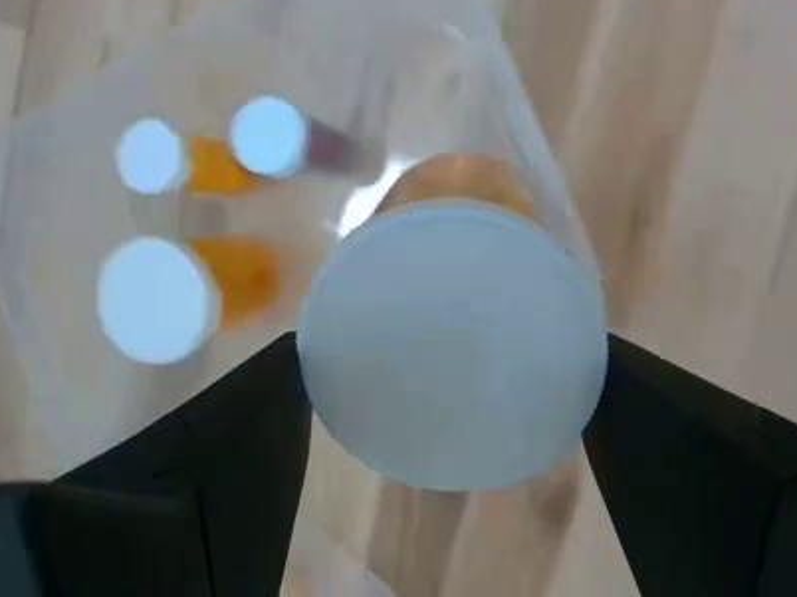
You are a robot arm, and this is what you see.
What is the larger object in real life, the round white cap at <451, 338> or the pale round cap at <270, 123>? round white cap
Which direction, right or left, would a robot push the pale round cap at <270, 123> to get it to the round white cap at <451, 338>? right
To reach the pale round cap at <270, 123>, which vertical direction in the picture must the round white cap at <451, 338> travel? up
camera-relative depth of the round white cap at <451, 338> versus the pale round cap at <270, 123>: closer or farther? closer
